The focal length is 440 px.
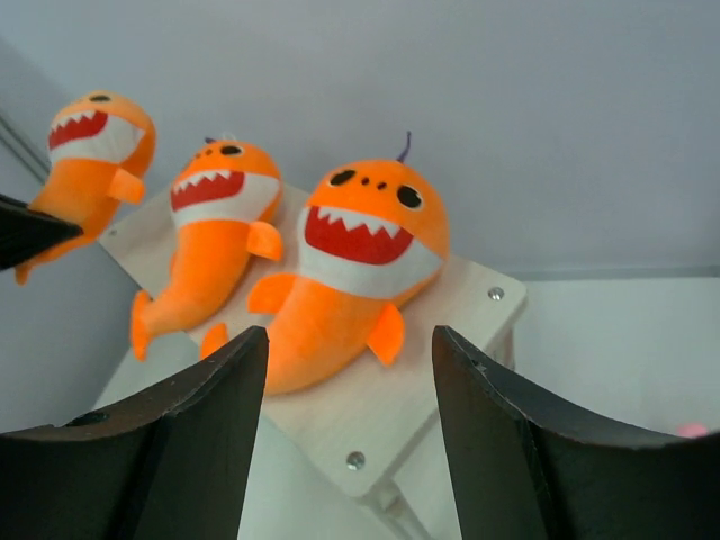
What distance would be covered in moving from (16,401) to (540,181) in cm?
96.8

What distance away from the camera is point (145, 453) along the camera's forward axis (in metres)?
0.062

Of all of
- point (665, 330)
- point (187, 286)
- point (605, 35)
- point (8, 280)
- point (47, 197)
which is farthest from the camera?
point (8, 280)

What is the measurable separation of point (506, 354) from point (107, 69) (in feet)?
2.233

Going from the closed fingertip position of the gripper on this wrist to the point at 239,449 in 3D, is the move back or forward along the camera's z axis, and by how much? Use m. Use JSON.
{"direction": "back", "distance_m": 0.038}

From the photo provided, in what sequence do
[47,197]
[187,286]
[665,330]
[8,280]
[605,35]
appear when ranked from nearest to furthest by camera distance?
[187,286]
[47,197]
[605,35]
[665,330]
[8,280]

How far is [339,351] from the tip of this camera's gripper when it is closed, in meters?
0.154

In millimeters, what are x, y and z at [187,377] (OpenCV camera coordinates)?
(-38, 23, 97)

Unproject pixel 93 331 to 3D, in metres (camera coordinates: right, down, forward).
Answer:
(-0.570, 0.123, 0.936)

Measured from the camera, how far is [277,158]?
707mm

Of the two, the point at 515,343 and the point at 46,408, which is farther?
the point at 46,408

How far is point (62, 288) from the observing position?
87.5cm

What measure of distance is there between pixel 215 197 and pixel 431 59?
1.082 ft

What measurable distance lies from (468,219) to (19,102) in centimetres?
77.6

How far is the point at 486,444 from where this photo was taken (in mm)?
89

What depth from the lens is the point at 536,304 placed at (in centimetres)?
72.6

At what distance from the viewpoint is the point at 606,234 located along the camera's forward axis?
2.238ft

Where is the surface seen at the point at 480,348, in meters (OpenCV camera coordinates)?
(0.084, 0.052, 0.307)

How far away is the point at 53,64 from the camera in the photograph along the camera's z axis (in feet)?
2.171

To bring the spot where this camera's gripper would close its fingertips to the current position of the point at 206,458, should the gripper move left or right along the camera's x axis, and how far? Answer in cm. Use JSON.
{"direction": "left", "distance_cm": 2.7}

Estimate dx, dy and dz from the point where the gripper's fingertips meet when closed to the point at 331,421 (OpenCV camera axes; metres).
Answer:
(-0.016, 0.080, 0.151)

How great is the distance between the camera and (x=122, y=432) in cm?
6.1

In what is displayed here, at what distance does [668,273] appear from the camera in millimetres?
702

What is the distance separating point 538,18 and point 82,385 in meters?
1.018

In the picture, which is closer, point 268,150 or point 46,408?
point 268,150

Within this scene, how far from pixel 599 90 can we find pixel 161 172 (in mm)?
695
